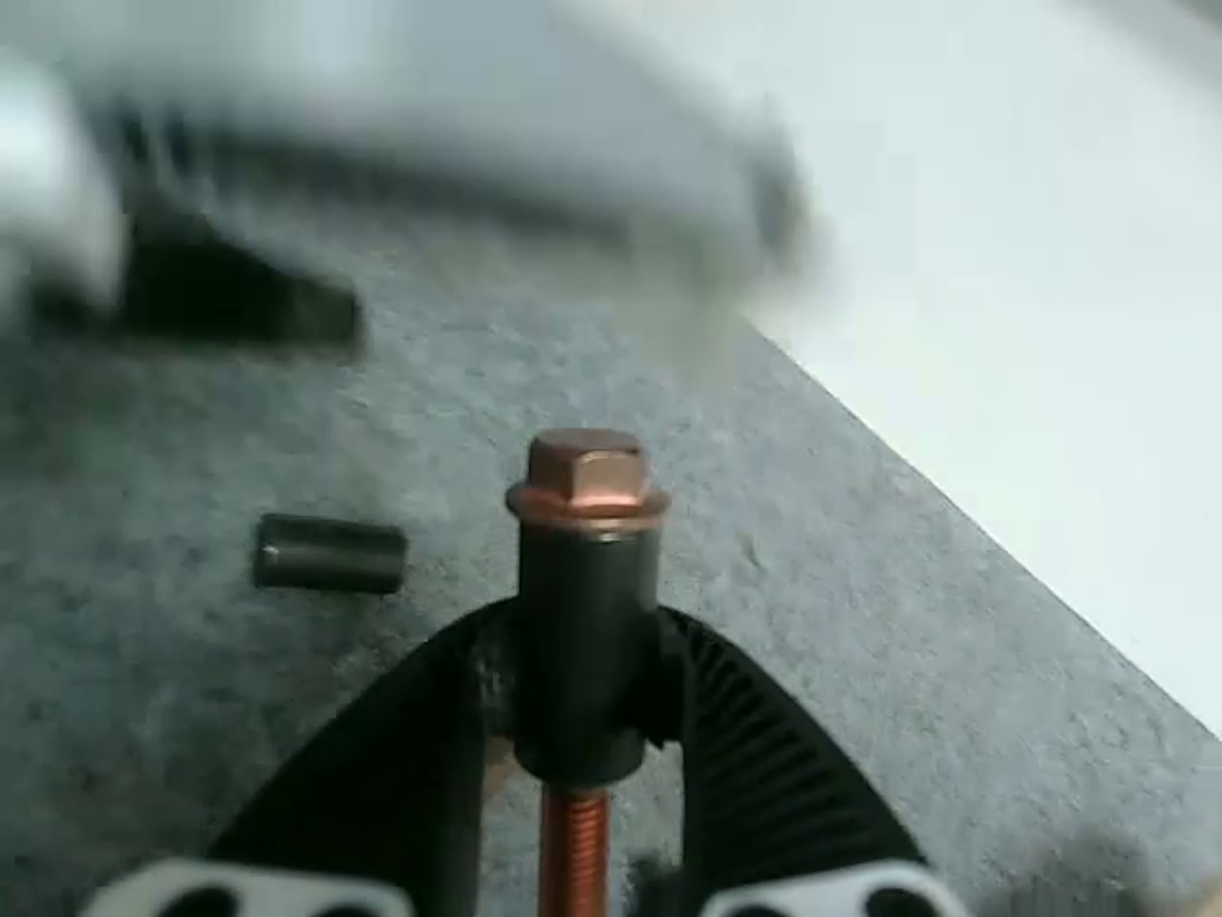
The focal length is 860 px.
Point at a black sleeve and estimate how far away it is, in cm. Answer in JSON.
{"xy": [583, 602], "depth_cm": 10.9}
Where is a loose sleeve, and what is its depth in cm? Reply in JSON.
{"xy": [329, 554], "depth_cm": 20.4}
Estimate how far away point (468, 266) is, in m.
0.350
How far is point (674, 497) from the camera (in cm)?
31.2
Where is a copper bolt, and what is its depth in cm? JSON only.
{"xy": [587, 480], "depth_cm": 11.0}
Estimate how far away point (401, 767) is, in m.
0.090
